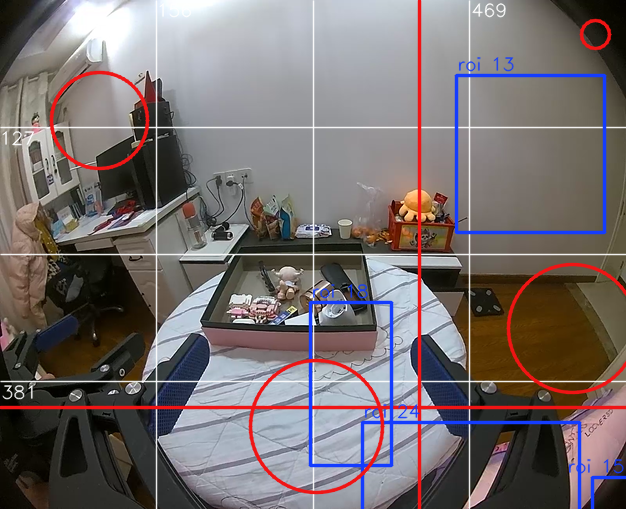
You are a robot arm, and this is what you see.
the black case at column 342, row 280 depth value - 484 mm
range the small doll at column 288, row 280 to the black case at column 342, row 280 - 109 mm
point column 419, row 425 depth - 242 mm
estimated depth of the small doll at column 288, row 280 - 478 mm
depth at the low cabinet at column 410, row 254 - 1126 mm
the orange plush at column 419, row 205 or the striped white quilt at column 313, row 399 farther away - the orange plush
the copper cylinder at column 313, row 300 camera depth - 405 mm
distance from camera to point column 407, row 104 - 923 mm
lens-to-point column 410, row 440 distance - 228 mm
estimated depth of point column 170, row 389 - 72 mm
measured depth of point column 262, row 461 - 224 mm
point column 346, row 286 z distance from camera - 462 mm
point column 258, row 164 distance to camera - 1231 mm
